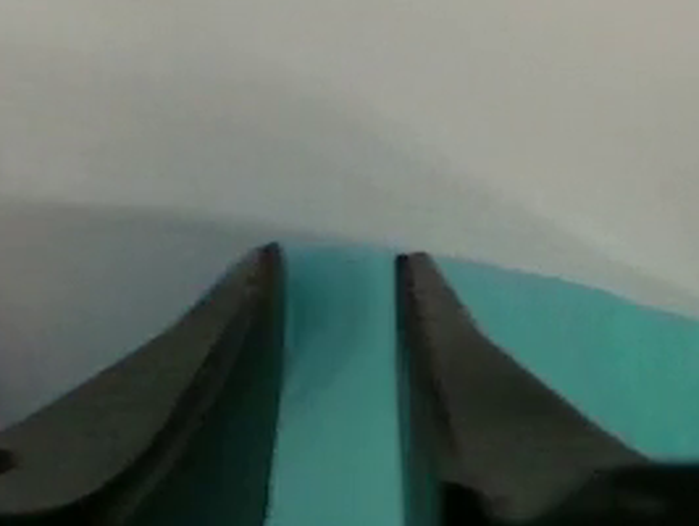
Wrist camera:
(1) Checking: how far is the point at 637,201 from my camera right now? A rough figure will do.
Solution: Approximately 30 cm.
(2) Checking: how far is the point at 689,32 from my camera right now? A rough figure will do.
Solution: Approximately 31 cm.
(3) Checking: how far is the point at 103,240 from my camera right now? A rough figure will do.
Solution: Approximately 24 cm.
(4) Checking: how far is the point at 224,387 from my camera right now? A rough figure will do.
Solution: Approximately 10 cm.
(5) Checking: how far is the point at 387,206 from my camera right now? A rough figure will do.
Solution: Approximately 27 cm.
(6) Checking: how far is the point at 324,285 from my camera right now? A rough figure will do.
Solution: Approximately 26 cm.
